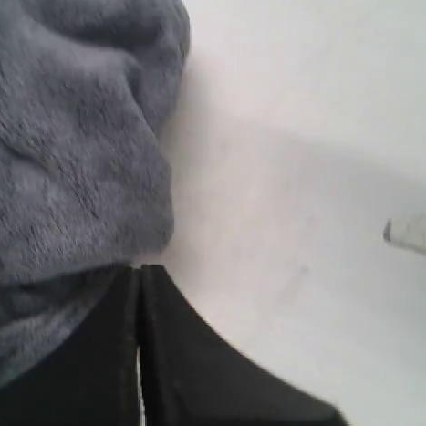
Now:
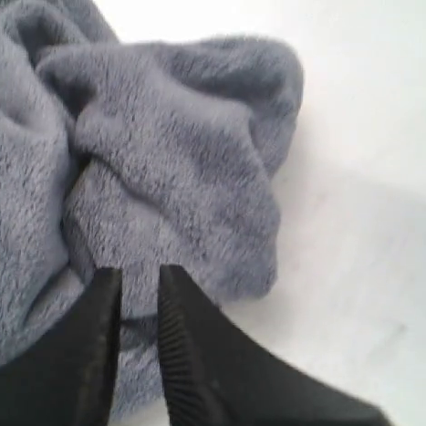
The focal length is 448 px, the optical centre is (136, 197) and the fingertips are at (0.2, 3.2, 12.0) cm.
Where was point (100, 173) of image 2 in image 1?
out of view
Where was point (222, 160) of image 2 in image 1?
[100, 111]
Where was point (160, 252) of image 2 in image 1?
[50, 213]
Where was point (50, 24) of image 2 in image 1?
out of view
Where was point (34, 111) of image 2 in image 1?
out of view
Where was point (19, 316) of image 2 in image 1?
out of view
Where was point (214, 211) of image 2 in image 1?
[98, 166]
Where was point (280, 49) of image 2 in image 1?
out of view
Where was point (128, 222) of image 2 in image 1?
[13, 184]
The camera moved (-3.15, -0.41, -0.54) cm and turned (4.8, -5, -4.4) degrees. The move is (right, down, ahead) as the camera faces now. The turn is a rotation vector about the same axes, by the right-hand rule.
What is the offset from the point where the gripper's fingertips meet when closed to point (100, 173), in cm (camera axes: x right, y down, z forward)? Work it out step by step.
In image 1: out of view, so can't triangulate
Depth by eye ~ 20.4 cm
Right of the camera = (x - centre x) * depth / focal length = (100 - 136) * 20.4 / 448 = -1.6 cm
Down from the camera = (y - centre y) * depth / focal length = (173 - 197) * 20.4 / 448 = -1.1 cm
Offset = (right, down, depth) - fingertips = (-1.6, -1.1, 20.4) - (0.2, 3.2, 12.0) = (-1.8, -4.3, 8.4) cm
Is that point where the fingertips would close? no
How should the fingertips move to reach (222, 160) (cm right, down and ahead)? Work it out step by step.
In image 1: (100, 111)
Lens distortion: small
With the camera's turn undone = (100, 111) rotated by (-4.8, 5, 4.4) degrees = (145, 149)
Parallax in x = 145 - 222 = -77 px
Pixels from centre = 145 - 136 = 9 px
Depth = (focal length * move right - pixels from centre * move ahead) / parallax = (448 * (-3.15) - 9 * (-0.54)) / (-77) = (-1411.2 - (-4.86)) / (-77) = -1406.34 / (-77) = 18.3 cm
Right of the camera = (x - centre x) * depth / focal length = (222 - 136) * 18.3 / 448 = 3.5 cm
Down from the camera = (y - centre y) * depth / focal length = (160 - 197) * 18.3 / 448 = -1.5 cm
Offset = (right, down, depth) - fingertips = (3.5, -1.5, 18.3) - (0.2, 3.2, 12.0) = (3.3, -4.7, 6.3) cm
Is that point where the fingertips would close? no
